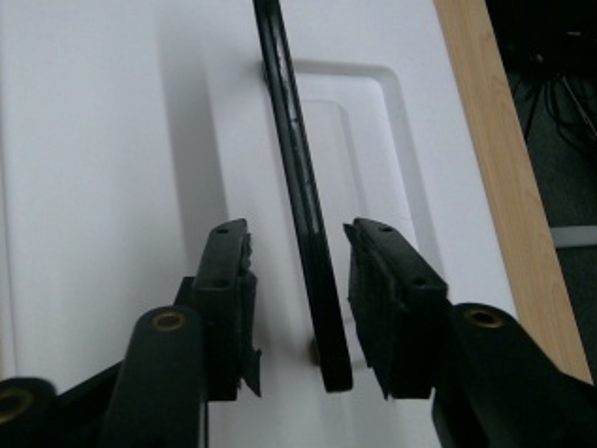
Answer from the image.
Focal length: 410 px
Operator: Can you tell me which is farther away, point (575, 168) or point (503, 215)?
A. point (503, 215) B. point (575, 168)
Robot: B
Operator: Is point (567, 187) out past 2 m from the camera?
A. No B. Yes
Robot: A
Operator: I need to know: is point (483, 46) nearer the camera than point (552, 166) is?
A. No B. Yes
Robot: B
Operator: I'd like the distance from the camera to point (554, 100).
A. 2.4 m B. 0.7 m C. 1.6 m D. 1.0 m
Robot: C
